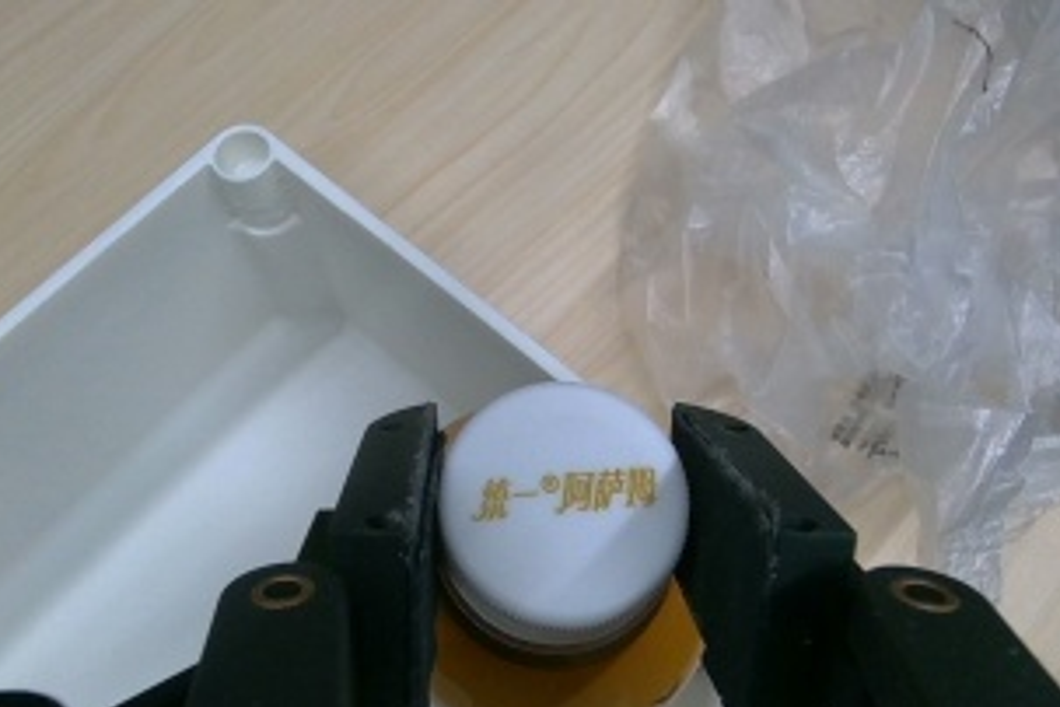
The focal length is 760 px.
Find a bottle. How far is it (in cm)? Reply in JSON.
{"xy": [568, 638], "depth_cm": 8.4}
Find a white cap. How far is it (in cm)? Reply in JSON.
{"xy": [564, 498], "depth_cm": 8.7}
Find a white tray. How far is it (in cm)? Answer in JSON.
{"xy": [8, 551], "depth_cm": 24.6}
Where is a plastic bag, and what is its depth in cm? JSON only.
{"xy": [925, 271], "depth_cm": 20.6}
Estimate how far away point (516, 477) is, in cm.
8.8
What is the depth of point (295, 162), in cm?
21.2
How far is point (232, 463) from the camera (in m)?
0.266
